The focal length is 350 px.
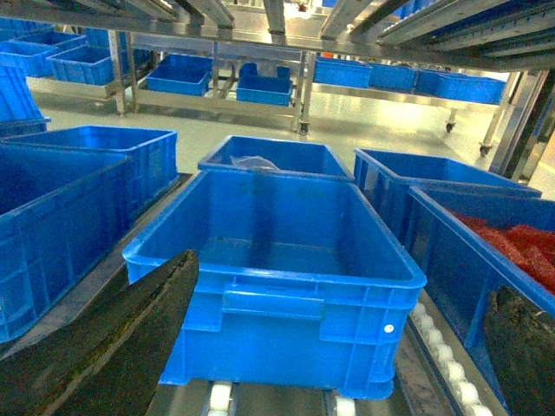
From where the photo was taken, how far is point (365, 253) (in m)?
0.565

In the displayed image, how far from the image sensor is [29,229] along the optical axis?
42.9cm

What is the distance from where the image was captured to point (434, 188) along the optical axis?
76.6 cm

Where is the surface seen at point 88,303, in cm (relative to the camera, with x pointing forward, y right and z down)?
(50.2, -28.8, 13.0)

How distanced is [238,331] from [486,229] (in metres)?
0.593

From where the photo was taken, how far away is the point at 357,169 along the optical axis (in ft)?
3.599

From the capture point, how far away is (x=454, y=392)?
414 millimetres

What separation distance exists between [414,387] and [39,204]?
1.735ft

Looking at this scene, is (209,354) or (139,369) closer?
(139,369)

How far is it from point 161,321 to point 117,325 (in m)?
0.013

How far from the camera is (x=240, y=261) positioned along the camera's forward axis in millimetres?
703

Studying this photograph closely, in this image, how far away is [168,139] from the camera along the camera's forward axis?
103.8 centimetres

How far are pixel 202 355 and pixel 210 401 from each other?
52 mm

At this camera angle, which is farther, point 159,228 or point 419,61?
point 419,61

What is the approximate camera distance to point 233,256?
2.345ft

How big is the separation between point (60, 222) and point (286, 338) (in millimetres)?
371

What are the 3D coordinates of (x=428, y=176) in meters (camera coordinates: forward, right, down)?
(1.136, 0.475, -0.129)

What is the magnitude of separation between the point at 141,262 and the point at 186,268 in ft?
0.895

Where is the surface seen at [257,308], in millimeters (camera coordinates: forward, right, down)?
(333, -26, 91)

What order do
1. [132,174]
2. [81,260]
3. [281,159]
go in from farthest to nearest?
1. [281,159]
2. [132,174]
3. [81,260]

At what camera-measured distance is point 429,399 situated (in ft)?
1.330

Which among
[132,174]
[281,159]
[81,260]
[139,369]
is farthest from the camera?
[281,159]

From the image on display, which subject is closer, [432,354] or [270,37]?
[432,354]
